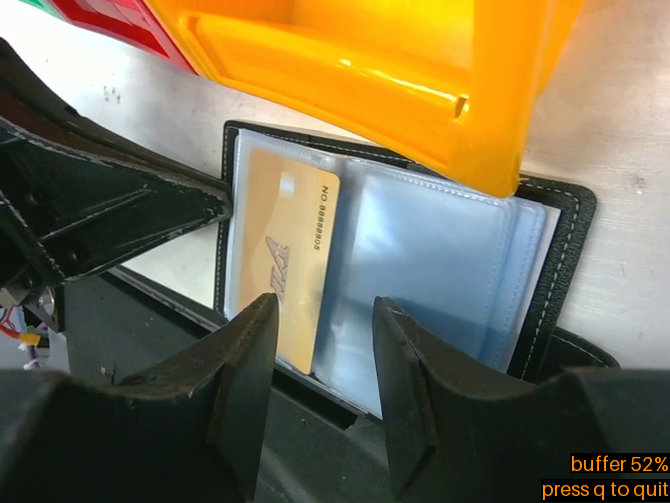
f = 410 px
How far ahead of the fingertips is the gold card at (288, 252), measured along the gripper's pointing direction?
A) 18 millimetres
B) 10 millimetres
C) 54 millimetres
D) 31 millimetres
D) 31 millimetres
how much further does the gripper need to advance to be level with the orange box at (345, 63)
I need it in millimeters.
17 millimetres.
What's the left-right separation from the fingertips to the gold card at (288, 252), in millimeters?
16 millimetres left.
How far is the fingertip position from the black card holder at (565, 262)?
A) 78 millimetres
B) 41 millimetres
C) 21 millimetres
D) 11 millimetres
A) 78 millimetres
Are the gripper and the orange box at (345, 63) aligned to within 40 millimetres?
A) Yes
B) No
B) No
